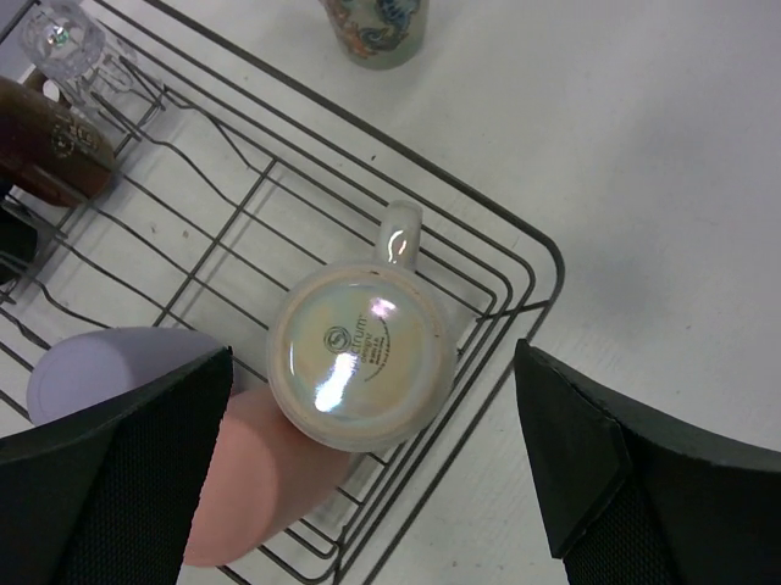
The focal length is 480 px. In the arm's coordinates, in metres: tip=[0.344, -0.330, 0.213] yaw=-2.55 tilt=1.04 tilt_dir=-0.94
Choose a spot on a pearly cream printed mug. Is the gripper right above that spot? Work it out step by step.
Pearly cream printed mug: at (361, 350)
Going straight down, the gripper lands at: (387, 380)
Gap right in the picture ≈ -0.012 m
Gap up in the picture ≈ 0.013 m
Picture right, in the arm's axes = (cos(yaw), sin(yaw)) = (cos(-2.55), sin(-2.55)) = (-0.830, -0.558)
Picture up, in the arm's axes = (-sin(yaw), cos(yaw)) = (0.558, -0.830)
Move = gap right * picture right + gap up * picture up = -0.012 * (-0.830, -0.558) + 0.013 * (0.558, -0.830) = (0.017, -0.004) m
Goal = tip + move = (0.344, -0.330) + (0.017, -0.004) = (0.361, -0.334) m
Length of the move = sqrt(0.017^2 + (-0.004)^2) = 0.017 m
Lined up (within 0.02 m)? 0.017 < 0.02, so yes
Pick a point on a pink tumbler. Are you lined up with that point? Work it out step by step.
Pink tumbler: at (270, 474)
Going straight down, the gripper lands at: (387, 380)
Gap right in the picture ≈ -0.046 m
Gap up in the picture ≈ -0.039 m
Picture right, in the arm's axes = (cos(yaw), sin(yaw)) = (cos(-2.55), sin(-2.55)) = (-0.830, -0.558)
Picture up, in the arm's axes = (-sin(yaw), cos(yaw)) = (0.558, -0.830)
Move = gap right * picture right + gap up * picture up = -0.046 * (-0.830, -0.558) + (-0.039) * (0.558, -0.830) = (0.016, 0.058) m
Goal = tip + move = (0.344, -0.330) + (0.016, 0.058) = (0.360, -0.272) m
Length of the move = sqrt(0.016^2 + 0.058^2) = 0.060 m
Lined up (within 0.02 m)? 0.060 >= 0.02, so no
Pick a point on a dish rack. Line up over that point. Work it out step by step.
Dish rack: at (253, 183)
Going straight down, the gripper lands at: (387, 380)
Gap right in the picture ≈ -0.117 m
Gap up in the picture ≈ 0.156 m
Picture right, in the arm's axes = (cos(yaw), sin(yaw)) = (cos(-2.55), sin(-2.55)) = (-0.830, -0.558)
Picture up, in the arm's axes = (-sin(yaw), cos(yaw)) = (0.558, -0.830)
Move = gap right * picture right + gap up * picture up = -0.117 * (-0.830, -0.558) + 0.156 * (0.558, -0.830) = (0.184, -0.064) m
Goal = tip + move = (0.344, -0.330) + (0.184, -0.064) = (0.528, -0.394) m
Length of the move = sqrt(0.184^2 + (-0.064)^2) = 0.195 m
Already lined up (within 0.02 m)? 0.195 >= 0.02, so no
